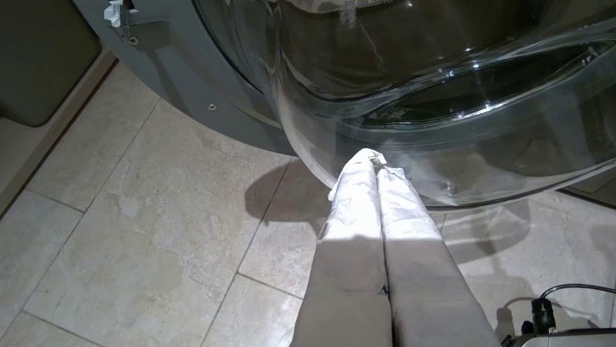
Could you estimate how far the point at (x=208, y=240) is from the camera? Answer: 811 mm
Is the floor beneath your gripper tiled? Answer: Yes, the floor is covered in tiles.
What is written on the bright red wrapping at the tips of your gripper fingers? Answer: The wrapping there is white, not red.
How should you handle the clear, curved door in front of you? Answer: Grip it gently by its rim and swing it slowly on its hinge, without forcing it or scratching the clear surface.
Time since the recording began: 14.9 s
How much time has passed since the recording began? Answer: 14.9 seconds have passed since the recording began.
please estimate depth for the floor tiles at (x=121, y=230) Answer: 832 mm
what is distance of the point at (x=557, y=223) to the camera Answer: 779 mm
